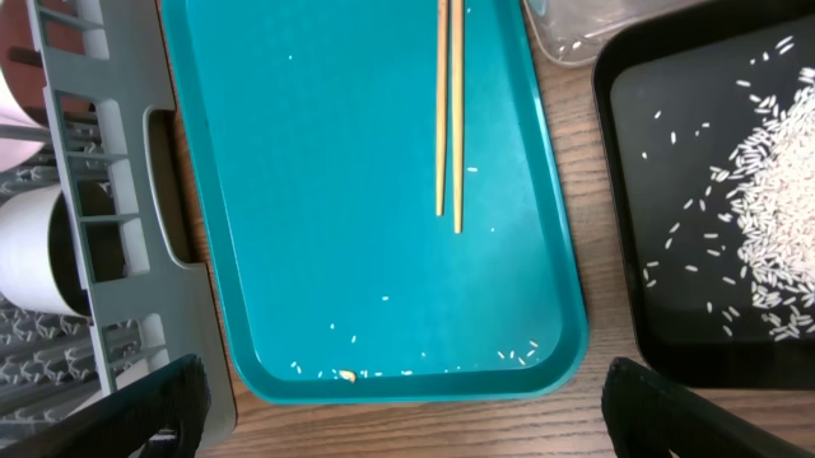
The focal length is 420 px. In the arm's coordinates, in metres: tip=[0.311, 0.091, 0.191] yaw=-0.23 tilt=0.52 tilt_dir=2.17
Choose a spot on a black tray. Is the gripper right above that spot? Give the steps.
Black tray: pixel (720, 29)
Going straight down, the gripper lands at: (521, 257)
Gap right in the image: about 0.099 m
Gap up in the image: about 0.128 m
Image right, in the arm's axes = (cos(yaw), sin(yaw)) = (cos(-0.23), sin(-0.23)) = (0.974, -0.228)
Image up, in the arm's axes = (-sin(yaw), cos(yaw)) = (0.228, 0.974)
Move = gap right * image right + gap up * image up = 0.099 * (0.974, -0.228) + 0.128 * (0.228, 0.974) = (0.126, 0.102) m
Goal = tip + move = (0.311, 0.091) + (0.126, 0.102) = (0.437, 0.193) m
Distance to move = sqrt(0.126^2 + 0.102^2) = 0.162 m
Lined up (within 0.02 m)? 0.162 >= 0.02, so no
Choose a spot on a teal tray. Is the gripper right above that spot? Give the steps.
Teal tray: pixel (383, 298)
Going straight down, the gripper lands at: (521, 257)
Gap right in the image: about -0.101 m
Gap up in the image: about -0.038 m
Image right, in the arm's axes = (cos(yaw), sin(yaw)) = (cos(-0.23), sin(-0.23)) = (0.974, -0.228)
Image up, in the arm's axes = (-sin(yaw), cos(yaw)) = (0.228, 0.974)
Move = gap right * image right + gap up * image up = -0.101 * (0.974, -0.228) + (-0.038) * (0.228, 0.974) = (-0.107, -0.014) m
Goal = tip + move = (0.311, 0.091) + (-0.107, -0.014) = (0.204, 0.077) m
Distance to move = sqrt((-0.107)^2 + (-0.014)^2) = 0.108 m
Lined up (within 0.02 m)? 0.108 >= 0.02, so no
